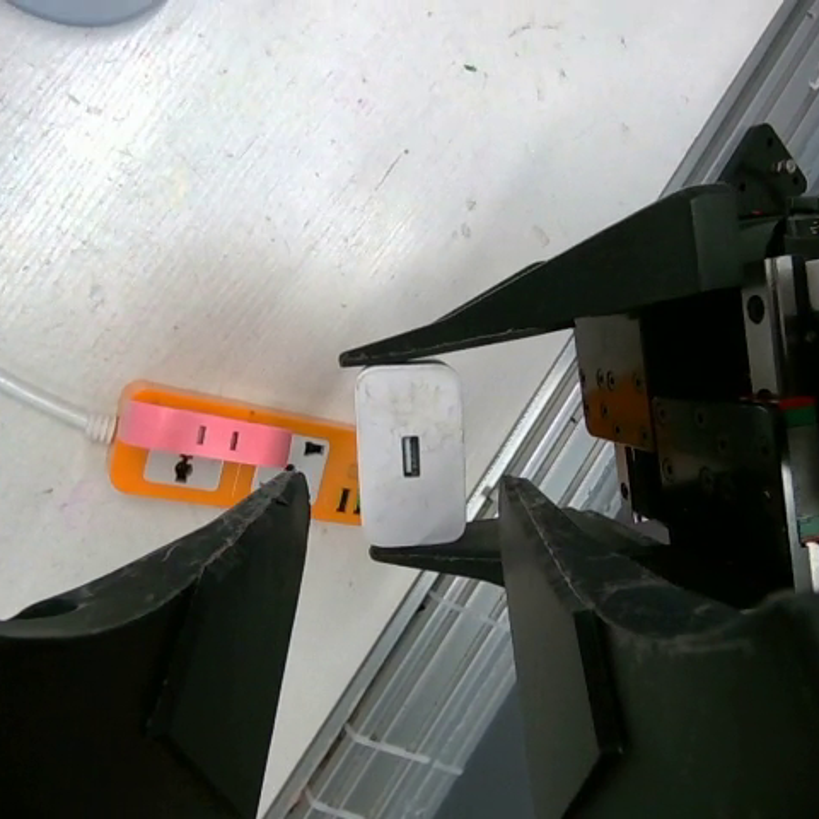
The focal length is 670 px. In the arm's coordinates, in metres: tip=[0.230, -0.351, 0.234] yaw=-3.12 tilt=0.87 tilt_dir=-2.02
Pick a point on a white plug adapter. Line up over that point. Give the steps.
White plug adapter: pixel (410, 430)
Going straight down, the gripper lands at: (231, 404)
Error right in the picture: about 0.024 m
Error up in the picture: about 0.005 m, after correcting for the viewing angle (in raw pixels, the point is below the landing spot)
Picture right, in the arm's axes = (cos(yaw), sin(yaw)) = (cos(-3.12), sin(-3.12)) = (-1.000, -0.022)
Picture up, in the arm's axes = (-sin(yaw), cos(yaw)) = (0.022, -1.000)
Move = error right * picture right + error up * picture up = 0.024 * (-1.000, -0.022) + 0.005 * (0.022, -1.000) = (-0.024, -0.006) m
New position = tip + move = (0.230, -0.351) + (-0.024, -0.006) = (0.206, -0.357) m
Distance to move = sqrt((-0.024)^2 + (-0.006)^2) = 0.025 m
Lined up to begin with (within 0.02 m)? 0.025 >= 0.02, so no
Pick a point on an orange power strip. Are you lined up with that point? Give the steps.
Orange power strip: pixel (323, 444)
Going straight down, the gripper lands at: (231, 404)
Error right in the picture: about 0.046 m
Error up in the picture: about -0.023 m
Picture right, in the arm's axes = (cos(yaw), sin(yaw)) = (cos(-3.12), sin(-3.12)) = (-1.000, -0.022)
Picture up, in the arm's axes = (-sin(yaw), cos(yaw)) = (0.022, -1.000)
Move = error right * picture right + error up * picture up = 0.046 * (-1.000, -0.022) + (-0.023) * (0.022, -1.000) = (-0.047, 0.022) m
New position = tip + move = (0.230, -0.351) + (-0.047, 0.022) = (0.183, -0.329) m
Distance to move = sqrt((-0.047)^2 + 0.022^2) = 0.052 m
Lined up (within 0.02 m)? 0.052 >= 0.02, so no
